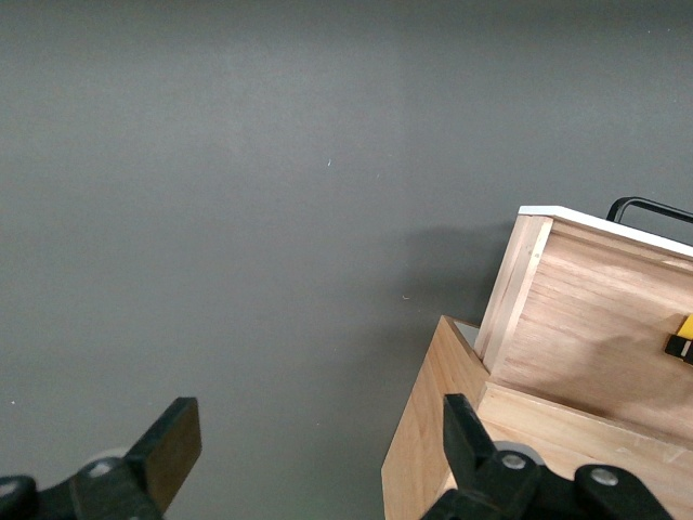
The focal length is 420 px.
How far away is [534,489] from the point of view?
0.316 ft

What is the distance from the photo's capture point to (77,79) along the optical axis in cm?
52.3

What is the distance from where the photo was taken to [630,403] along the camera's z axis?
0.459 meters

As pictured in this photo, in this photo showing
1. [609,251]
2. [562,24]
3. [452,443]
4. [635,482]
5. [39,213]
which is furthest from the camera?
[39,213]

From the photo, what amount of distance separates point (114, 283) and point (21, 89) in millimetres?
268

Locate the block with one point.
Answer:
[684,333]

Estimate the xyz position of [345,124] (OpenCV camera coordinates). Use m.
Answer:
(-0.005, -0.177, 0.528)

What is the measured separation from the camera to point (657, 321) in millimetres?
440

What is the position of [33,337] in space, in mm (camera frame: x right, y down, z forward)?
(-455, 104, 597)

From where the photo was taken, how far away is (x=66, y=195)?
554 millimetres

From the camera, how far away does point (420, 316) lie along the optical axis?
0.580 metres

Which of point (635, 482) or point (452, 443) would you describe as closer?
point (635, 482)

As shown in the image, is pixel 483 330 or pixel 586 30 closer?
pixel 483 330

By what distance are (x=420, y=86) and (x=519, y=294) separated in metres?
0.287

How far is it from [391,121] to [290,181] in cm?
14.8

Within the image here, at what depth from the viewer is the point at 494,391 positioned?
14.65 inches

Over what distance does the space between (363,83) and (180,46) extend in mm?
230

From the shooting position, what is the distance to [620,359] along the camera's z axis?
1.479 ft
